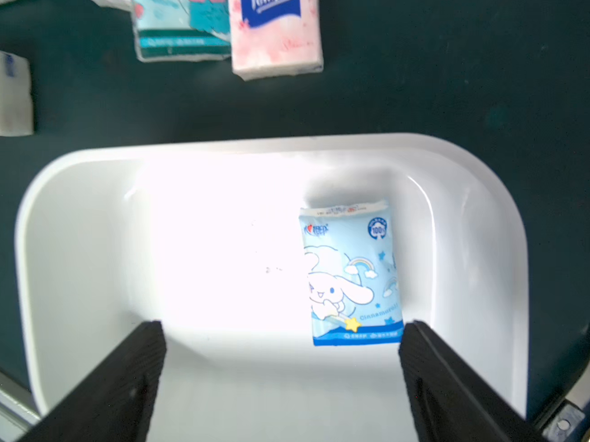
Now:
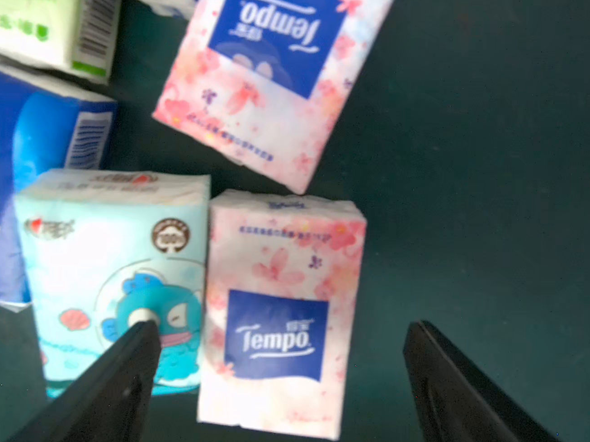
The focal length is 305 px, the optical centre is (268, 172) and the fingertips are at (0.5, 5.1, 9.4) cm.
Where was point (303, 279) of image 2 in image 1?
out of view
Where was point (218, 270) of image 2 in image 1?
out of view
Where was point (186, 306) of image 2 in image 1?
out of view
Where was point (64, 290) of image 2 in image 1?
out of view
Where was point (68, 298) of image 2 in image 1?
out of view
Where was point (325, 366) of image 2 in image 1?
[302, 5]
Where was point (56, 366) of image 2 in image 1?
[149, 15]
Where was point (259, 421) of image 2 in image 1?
[269, 55]
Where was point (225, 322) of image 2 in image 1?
out of view
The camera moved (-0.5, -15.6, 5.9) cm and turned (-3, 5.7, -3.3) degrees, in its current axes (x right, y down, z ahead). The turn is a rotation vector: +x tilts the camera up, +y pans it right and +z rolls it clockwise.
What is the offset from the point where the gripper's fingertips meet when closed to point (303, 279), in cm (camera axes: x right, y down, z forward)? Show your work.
Match in image 1: out of view, so can't triangulate
Depth ≈ 10.0 cm
Right of the camera ≈ 1.1 cm
Down from the camera ≈ 3.3 cm
From the fingertips = (right, down, depth) - fingertips = (1.1, 3.3, 10.0) - (0.5, 5.1, 9.4) = (0.6, -1.8, 0.6) cm
Would the fingertips close on that exact spot? maybe
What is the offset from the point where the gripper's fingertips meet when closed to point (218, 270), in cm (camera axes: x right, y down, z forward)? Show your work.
Match in image 1: out of view, so can't triangulate
Depth ≈ 9.9 cm
Right of the camera ≈ -1.6 cm
Down from the camera ≈ 3.0 cm
From the fingertips = (right, down, depth) - fingertips = (-1.6, 3.0, 9.9) - (0.5, 5.1, 9.4) = (-2.1, -2.1, 0.5) cm
Would the fingertips close on that exact spot? maybe
